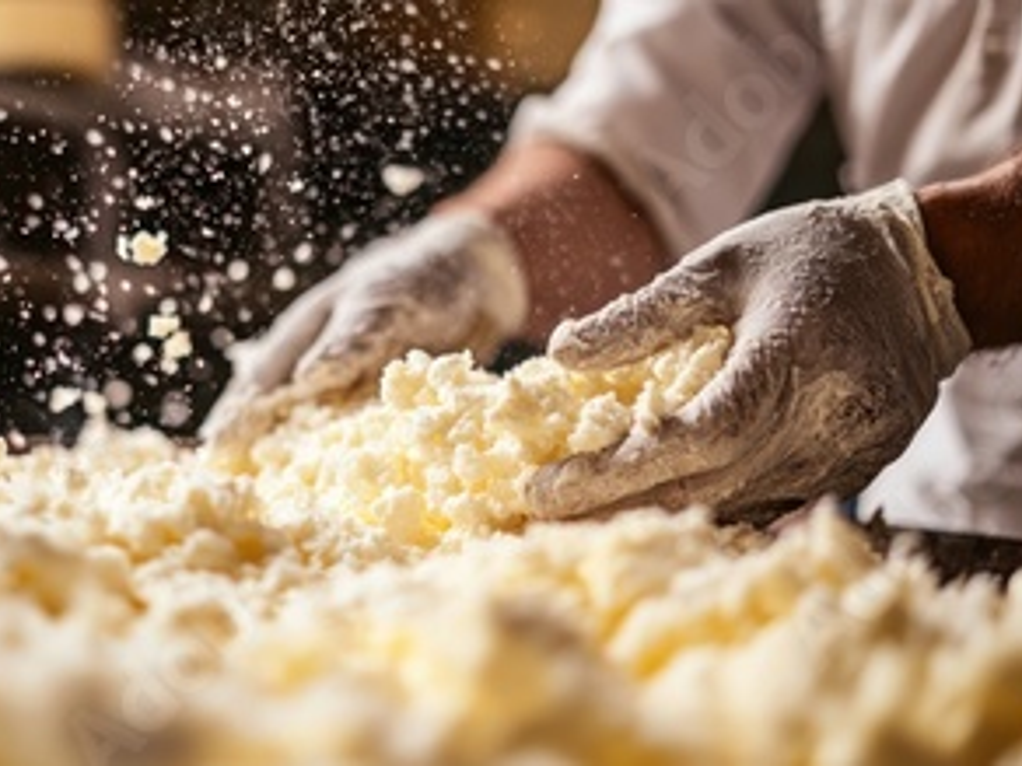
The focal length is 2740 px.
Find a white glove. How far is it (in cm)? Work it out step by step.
Position in the image: (782, 362)
Edges: (537, 512), (932, 264)
Size in pixels = √((932 − 537)² + (512 − 264)²) = 466 px
Real size ≈ 18.2 cm
Distance = focal length × real size ÷ size in pixels = 2740 × 18.2 ÷ 466 = 107.0 cm
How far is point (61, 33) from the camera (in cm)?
216.9
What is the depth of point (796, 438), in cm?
106.6
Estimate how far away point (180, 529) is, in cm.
96.7
